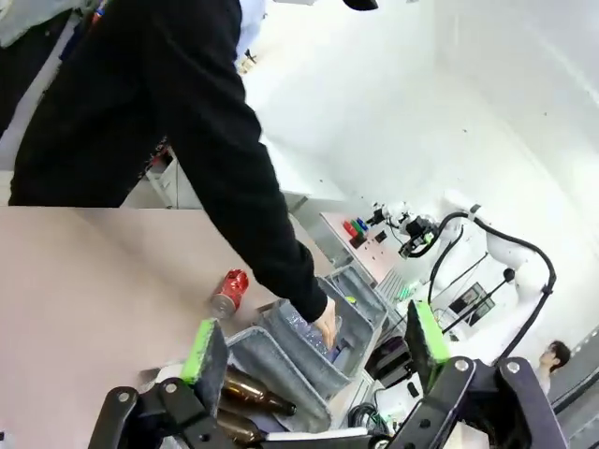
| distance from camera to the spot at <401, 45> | 2.7 meters. |
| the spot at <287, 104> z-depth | 2.5 meters. |
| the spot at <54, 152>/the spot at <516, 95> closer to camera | The spot at <54, 152>. |
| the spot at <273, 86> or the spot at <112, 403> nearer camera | The spot at <112, 403>. |
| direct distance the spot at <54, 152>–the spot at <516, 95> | 3.3 meters. |
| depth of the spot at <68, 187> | 0.5 meters. |
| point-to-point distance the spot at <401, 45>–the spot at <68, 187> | 3.0 meters. |
